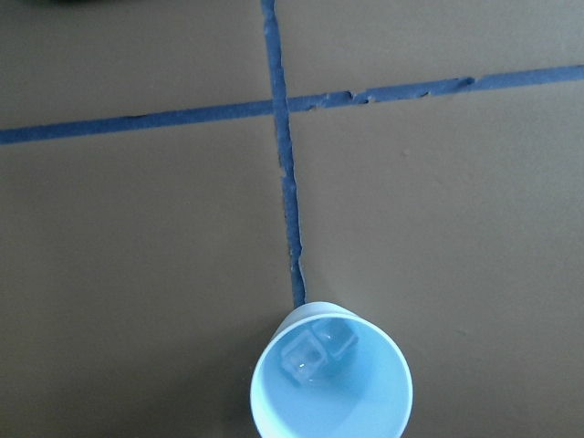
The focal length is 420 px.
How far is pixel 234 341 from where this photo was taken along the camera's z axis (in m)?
0.28

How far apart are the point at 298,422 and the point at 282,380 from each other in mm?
32

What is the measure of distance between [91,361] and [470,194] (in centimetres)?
27.8

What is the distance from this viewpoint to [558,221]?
282mm

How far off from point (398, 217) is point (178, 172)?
0.15 m

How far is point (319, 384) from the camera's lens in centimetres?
27.0

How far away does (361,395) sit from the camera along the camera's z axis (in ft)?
0.80

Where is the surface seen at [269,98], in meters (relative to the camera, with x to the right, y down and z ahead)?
(-0.016, -0.080, 0.282)

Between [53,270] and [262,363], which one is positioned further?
[53,270]

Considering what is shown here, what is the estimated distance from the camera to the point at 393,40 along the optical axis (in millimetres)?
281

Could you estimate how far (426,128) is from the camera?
28.2cm

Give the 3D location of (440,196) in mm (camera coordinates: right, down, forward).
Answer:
(98, -14, 282)

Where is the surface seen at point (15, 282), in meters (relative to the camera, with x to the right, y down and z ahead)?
(-0.186, 0.044, 0.283)

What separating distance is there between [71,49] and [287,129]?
0.505 feet

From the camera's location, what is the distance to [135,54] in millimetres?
281

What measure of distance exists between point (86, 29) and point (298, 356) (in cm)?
25.9

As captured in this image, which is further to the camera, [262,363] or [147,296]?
[147,296]

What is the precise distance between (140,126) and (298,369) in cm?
19.1

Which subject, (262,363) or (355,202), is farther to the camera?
(355,202)

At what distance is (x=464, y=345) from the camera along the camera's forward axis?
0.928 ft

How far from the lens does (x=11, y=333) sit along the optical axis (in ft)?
0.93
